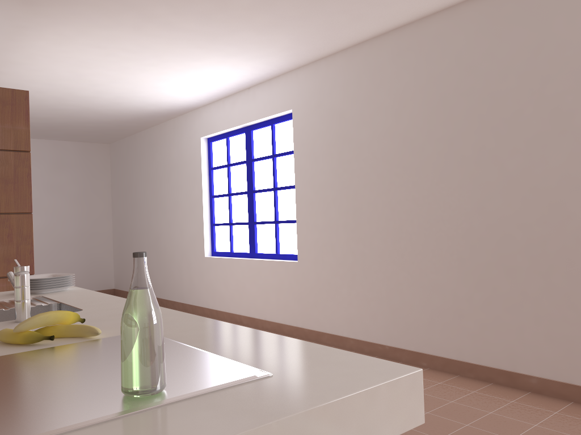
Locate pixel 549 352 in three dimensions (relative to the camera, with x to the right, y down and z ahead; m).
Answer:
(1.52, 0.79, 2.95)

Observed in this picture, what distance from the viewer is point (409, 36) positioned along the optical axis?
145 inches

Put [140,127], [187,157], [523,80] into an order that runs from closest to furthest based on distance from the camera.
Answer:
1. [523,80]
2. [187,157]
3. [140,127]

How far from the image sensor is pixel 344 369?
3.04 feet

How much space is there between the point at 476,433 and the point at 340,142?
2491mm

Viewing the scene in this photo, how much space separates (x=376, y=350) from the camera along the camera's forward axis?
3963 millimetres

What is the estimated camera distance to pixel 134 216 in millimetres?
7605

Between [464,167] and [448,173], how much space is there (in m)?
0.13

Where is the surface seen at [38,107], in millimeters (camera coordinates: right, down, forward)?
(-2863, -1253, 5713)

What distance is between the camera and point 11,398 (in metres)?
0.82

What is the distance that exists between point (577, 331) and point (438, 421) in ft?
3.14

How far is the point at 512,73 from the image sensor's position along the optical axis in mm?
3089

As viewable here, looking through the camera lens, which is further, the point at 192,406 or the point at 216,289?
the point at 216,289

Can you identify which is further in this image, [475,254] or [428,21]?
[428,21]

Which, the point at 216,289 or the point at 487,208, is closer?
the point at 487,208

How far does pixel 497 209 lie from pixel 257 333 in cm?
239

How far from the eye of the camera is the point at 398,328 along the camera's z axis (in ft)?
12.5

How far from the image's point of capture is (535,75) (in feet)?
9.79

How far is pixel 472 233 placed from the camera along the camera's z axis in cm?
332

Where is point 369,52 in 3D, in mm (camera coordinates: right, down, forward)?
(621, -1302, 3973)

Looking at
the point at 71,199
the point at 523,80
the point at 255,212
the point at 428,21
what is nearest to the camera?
the point at 523,80

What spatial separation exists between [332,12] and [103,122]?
4.22 metres

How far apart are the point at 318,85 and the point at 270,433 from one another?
403 cm
